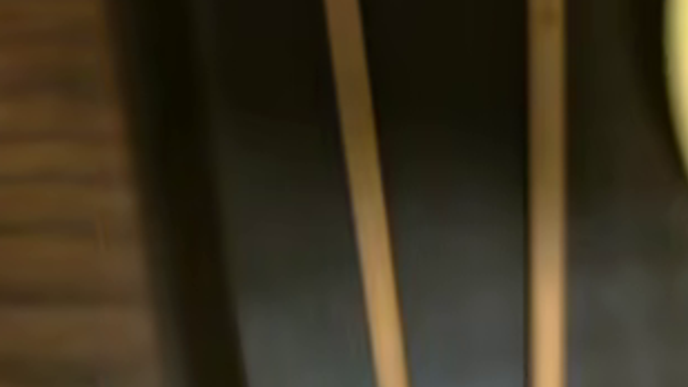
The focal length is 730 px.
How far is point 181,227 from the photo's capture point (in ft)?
0.573

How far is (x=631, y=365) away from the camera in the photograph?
0.168 meters

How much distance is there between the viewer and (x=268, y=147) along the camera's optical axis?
0.567 feet

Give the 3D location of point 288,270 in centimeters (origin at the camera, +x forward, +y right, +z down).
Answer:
(17.3, -1.3, 1.8)

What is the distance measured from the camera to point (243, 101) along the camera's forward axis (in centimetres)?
17.3

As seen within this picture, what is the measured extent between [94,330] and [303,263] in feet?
0.178

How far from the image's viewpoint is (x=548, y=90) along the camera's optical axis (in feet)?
0.551

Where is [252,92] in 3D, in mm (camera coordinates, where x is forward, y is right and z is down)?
(173, -21, -24)

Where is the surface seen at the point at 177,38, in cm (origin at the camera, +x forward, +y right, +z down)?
(17.4, -3.9, -3.6)

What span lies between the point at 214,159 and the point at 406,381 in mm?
70

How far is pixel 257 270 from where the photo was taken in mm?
173

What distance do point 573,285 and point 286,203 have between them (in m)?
0.071

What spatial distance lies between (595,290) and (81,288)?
0.407 ft

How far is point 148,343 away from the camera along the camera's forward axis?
6.99 inches

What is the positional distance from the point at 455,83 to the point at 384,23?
2.2 cm

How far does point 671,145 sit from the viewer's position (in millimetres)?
167

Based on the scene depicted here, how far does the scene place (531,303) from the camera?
16.9 cm
